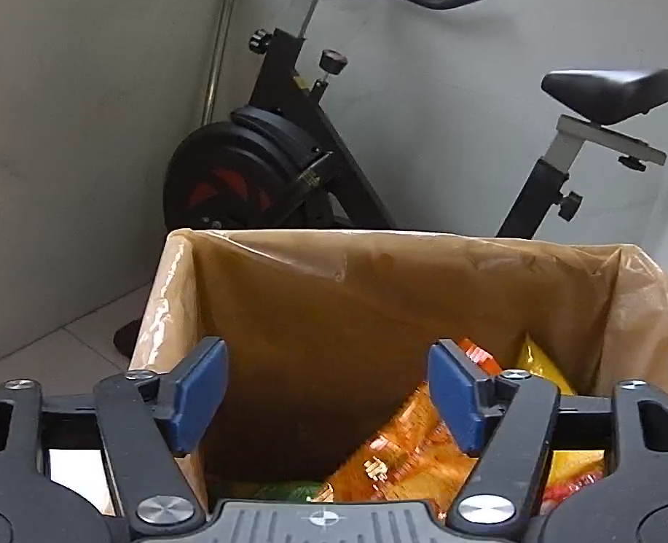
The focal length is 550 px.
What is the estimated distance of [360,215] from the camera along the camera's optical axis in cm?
113.5

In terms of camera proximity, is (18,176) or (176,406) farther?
(18,176)

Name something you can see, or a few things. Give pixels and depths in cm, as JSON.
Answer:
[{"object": "exercise bike", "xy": [306, 165], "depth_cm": 112.2}, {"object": "cardboard box", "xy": [395, 242], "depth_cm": 31.5}]

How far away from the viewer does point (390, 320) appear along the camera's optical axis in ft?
1.078

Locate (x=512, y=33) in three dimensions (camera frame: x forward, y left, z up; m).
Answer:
(1.101, -0.402, 0.522)

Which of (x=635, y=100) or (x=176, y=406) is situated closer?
(x=176, y=406)

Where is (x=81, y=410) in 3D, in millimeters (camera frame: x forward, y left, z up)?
(92, 46, -27)

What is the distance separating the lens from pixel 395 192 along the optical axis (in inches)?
54.37

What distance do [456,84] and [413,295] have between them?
1.015 meters

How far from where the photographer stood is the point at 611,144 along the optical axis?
2.781 ft

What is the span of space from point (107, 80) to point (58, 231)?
37.6 centimetres

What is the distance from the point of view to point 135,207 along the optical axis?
1.387 m

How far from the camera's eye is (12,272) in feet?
3.654

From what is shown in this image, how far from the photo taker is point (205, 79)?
1.427 meters

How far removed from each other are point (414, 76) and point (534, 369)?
106.3cm

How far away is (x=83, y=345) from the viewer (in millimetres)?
1304

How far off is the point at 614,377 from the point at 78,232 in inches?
48.57

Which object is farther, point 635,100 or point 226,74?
point 226,74
